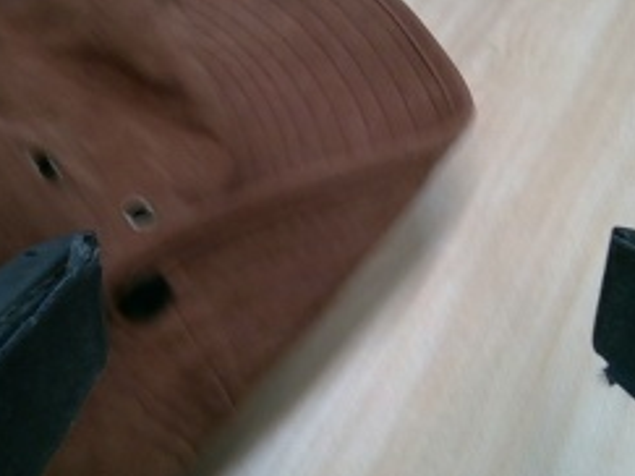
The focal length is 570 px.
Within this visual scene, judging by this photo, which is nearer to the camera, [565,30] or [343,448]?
[343,448]

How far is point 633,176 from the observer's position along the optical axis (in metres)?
0.247

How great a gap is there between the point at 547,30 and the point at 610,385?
186 millimetres

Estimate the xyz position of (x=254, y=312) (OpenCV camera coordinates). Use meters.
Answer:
(-0.020, 0.023, 0.176)

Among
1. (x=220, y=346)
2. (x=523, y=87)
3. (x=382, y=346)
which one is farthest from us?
(x=523, y=87)

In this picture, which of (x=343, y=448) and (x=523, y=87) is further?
(x=523, y=87)

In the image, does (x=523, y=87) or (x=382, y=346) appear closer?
(x=382, y=346)

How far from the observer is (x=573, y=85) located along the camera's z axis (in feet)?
0.898

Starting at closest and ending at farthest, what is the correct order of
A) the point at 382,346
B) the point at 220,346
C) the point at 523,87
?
the point at 220,346 → the point at 382,346 → the point at 523,87

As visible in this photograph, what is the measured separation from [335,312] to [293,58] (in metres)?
0.105

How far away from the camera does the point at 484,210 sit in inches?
9.02

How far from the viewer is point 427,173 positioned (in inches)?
8.37

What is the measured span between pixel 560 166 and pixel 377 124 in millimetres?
87

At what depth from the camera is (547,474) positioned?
0.179m

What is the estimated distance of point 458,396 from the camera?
0.189 meters

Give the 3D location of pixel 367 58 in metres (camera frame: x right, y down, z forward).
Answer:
(0.020, -0.073, 0.230)

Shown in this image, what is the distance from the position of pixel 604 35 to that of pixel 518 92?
0.073 m

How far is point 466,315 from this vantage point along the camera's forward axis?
0.205 meters

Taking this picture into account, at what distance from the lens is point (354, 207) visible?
196mm

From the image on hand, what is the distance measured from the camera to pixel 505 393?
0.191m

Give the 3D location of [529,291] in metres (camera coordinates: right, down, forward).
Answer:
(0.077, 0.020, 0.212)

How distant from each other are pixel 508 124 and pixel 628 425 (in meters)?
0.130

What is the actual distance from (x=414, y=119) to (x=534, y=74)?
93 mm
